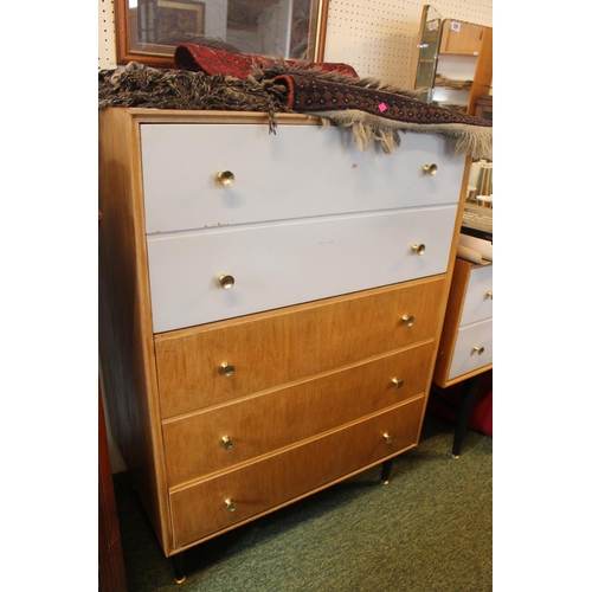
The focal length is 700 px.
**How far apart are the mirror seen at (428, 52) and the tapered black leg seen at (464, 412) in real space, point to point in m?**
1.15 meters

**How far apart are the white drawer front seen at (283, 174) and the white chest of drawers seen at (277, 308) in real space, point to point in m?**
0.31 meters

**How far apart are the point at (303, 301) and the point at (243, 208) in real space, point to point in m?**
0.30 meters

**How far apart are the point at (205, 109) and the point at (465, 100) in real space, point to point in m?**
1.22 meters

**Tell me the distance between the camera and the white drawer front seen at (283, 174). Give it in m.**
1.50 meters

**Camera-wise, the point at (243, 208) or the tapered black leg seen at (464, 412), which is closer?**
The point at (243, 208)

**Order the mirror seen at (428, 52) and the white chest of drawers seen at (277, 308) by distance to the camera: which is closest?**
The white chest of drawers

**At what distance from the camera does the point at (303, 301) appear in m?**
1.66 meters

